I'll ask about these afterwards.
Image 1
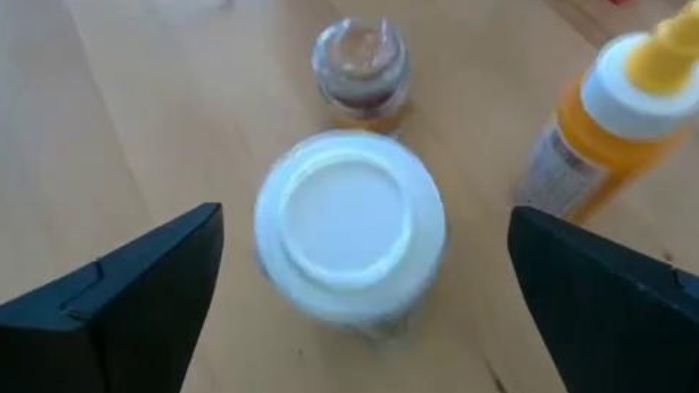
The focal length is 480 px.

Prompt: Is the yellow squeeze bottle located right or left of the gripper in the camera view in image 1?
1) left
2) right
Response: 2)

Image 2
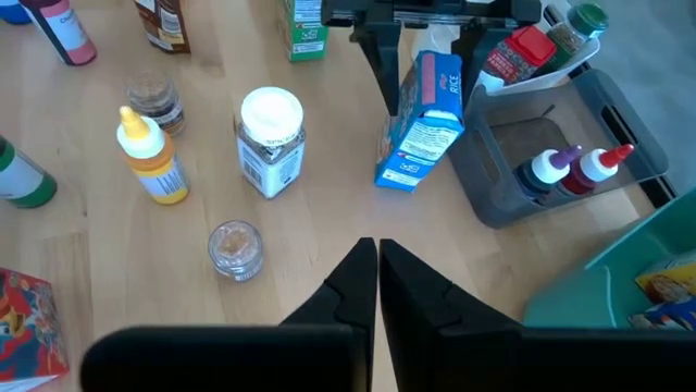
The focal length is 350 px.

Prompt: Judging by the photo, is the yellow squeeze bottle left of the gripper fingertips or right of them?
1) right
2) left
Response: 2)

